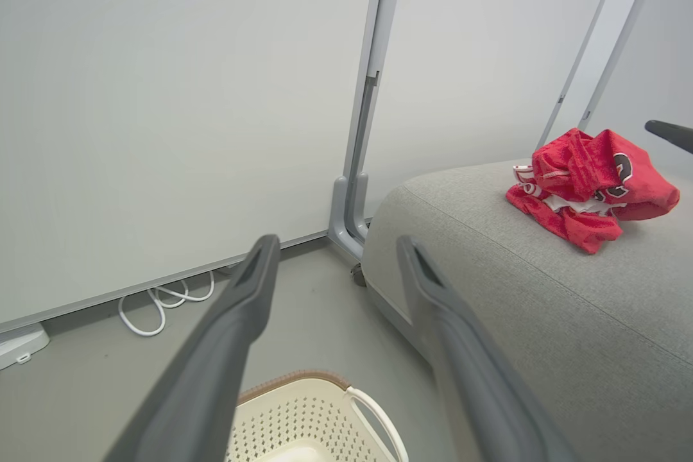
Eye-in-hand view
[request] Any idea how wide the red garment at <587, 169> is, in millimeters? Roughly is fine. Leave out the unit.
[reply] 164
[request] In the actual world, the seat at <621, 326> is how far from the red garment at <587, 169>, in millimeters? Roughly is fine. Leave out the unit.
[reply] 202
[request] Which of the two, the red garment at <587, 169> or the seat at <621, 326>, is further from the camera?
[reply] red garment
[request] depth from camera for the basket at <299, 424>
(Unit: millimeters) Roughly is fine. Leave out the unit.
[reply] 460
